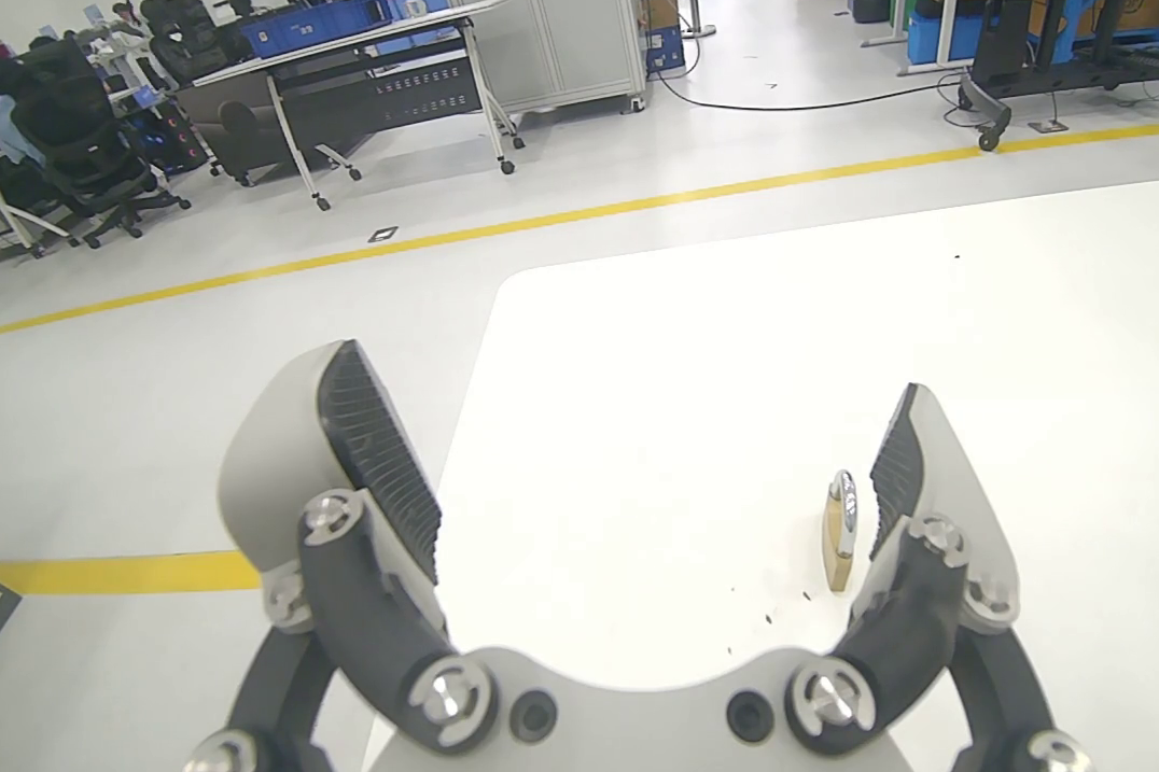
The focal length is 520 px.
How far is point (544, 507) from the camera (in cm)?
32.8
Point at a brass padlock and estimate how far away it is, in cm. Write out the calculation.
Location: (840, 534)
Edge pixels: (835, 592), (843, 471)
Span in pixels = sqrt((843 - 835)**2 + (592 - 471)**2) = 121 px
True span ~ 6.4 cm
Depth = focal length * true span / span in pixels = 520 * 6.4 / 121 = 27.5 cm
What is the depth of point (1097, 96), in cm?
212.0
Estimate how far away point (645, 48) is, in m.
3.318
